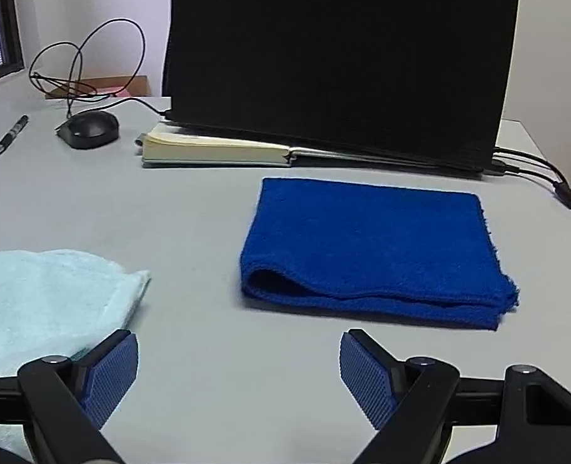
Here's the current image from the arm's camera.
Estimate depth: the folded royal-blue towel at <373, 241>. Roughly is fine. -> 0.30 metres
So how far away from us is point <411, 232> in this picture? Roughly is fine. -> 0.31 metres
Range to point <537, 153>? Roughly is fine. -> 0.48 metres
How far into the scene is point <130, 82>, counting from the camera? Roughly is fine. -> 1.84 metres
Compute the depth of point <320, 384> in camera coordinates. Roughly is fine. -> 0.22 metres
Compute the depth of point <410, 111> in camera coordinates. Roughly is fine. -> 0.40 metres
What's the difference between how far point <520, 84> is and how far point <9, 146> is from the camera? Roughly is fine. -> 1.06 metres
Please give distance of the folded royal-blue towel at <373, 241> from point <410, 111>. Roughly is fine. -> 0.16 metres
